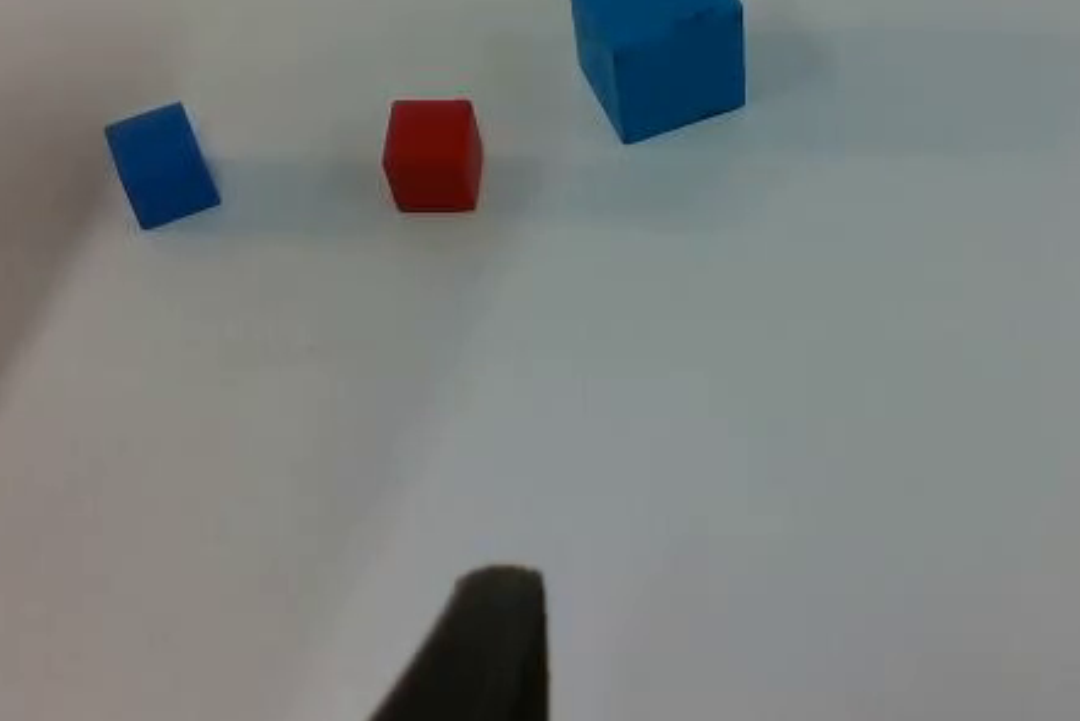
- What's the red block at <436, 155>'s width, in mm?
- Probably around 35 mm.
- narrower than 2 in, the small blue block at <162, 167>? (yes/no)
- Yes.
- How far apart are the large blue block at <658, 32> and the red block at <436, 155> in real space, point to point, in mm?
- About 87 mm.
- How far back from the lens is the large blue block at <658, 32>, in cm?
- Roughly 51 cm.
